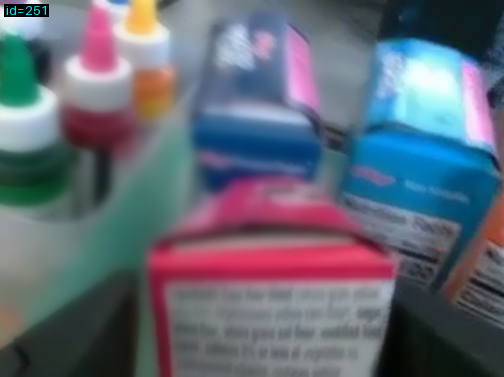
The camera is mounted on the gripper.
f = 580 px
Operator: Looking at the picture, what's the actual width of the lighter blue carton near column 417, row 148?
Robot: Around 4.1 cm.
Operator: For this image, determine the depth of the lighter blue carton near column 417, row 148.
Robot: Around 16.2 cm.
